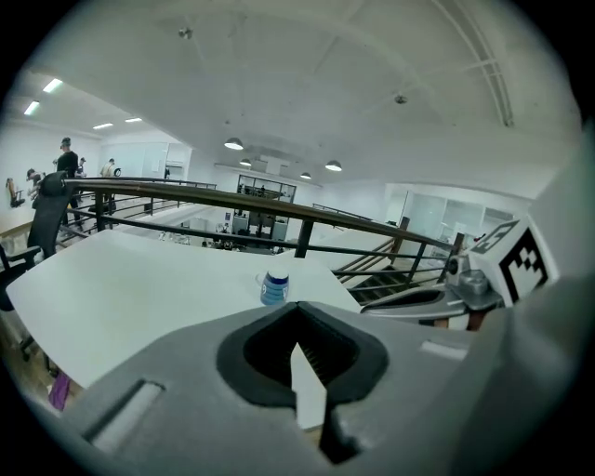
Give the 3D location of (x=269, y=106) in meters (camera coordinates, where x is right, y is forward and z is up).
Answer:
(-0.724, 2.818, 3.349)

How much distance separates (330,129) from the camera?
336.6cm

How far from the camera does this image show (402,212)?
4307 mm

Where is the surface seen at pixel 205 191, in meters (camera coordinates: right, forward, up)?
(-0.440, 0.593, 0.214)

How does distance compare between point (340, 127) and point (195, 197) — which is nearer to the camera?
point (195, 197)

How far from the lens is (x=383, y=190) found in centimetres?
426.4

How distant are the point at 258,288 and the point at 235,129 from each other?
5.178 m

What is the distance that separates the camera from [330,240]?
259.5 centimetres

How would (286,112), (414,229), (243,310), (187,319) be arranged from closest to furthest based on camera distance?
(187,319), (243,310), (286,112), (414,229)

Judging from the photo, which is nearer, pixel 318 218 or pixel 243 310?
pixel 243 310

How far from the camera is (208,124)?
2895 millimetres

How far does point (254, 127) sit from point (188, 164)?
248.2cm

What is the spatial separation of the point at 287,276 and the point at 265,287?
67mm

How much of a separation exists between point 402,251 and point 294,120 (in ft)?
16.790

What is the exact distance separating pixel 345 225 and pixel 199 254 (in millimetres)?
801

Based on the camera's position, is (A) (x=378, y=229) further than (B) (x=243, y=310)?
Yes

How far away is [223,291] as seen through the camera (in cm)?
36.8

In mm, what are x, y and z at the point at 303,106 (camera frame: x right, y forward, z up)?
(153, 2729, 3203)

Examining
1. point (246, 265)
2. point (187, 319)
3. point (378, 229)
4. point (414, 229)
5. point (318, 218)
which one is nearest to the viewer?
point (187, 319)

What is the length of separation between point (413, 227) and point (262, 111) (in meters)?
6.016

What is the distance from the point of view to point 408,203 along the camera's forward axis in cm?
416.8

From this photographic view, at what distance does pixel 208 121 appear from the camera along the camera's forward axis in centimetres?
279.1

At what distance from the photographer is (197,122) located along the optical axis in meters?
2.575
